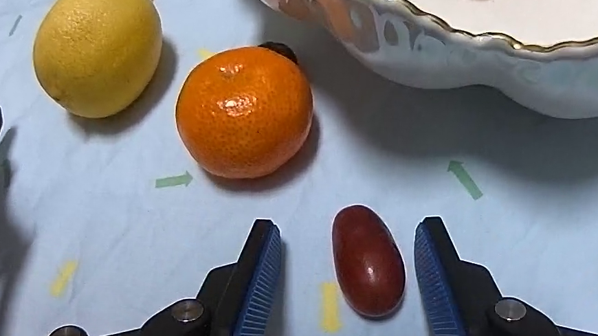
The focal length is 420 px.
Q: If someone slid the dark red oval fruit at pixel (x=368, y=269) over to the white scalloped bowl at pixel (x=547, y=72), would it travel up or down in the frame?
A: up
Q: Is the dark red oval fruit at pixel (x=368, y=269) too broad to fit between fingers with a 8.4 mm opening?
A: yes
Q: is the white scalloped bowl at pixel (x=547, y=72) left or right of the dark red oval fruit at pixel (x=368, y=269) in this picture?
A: right
